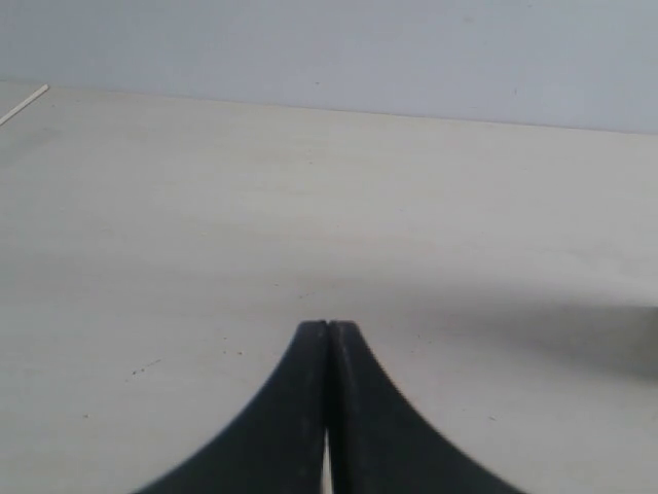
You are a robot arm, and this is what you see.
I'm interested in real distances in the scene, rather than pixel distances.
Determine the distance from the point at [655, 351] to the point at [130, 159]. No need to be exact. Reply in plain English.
Just about 0.49 metres.
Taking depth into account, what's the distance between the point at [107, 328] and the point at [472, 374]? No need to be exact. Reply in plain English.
Roughly 0.24 metres.
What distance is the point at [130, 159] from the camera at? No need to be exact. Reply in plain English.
It's about 0.53 metres away.
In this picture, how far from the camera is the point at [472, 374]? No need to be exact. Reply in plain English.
Estimated at 0.33 metres.
